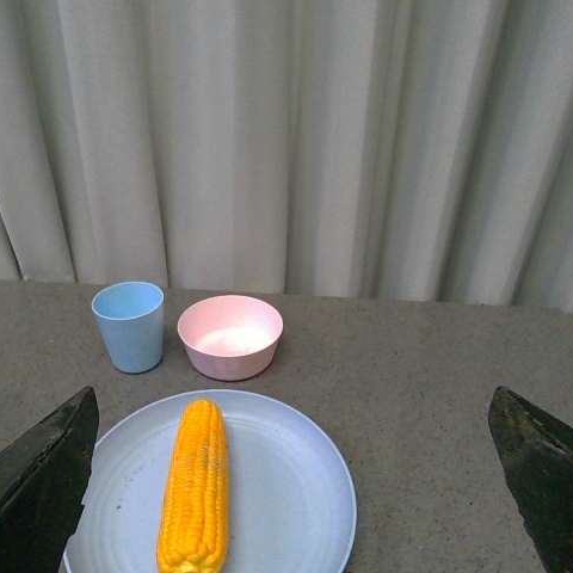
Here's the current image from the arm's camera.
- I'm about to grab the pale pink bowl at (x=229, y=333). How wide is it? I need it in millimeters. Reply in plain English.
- A gripper closing on the pale pink bowl at (x=229, y=333) needs an opening of about 112 mm.
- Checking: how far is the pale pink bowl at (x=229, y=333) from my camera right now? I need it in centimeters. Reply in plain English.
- The pale pink bowl at (x=229, y=333) appears at a camera distance of 58.8 cm.
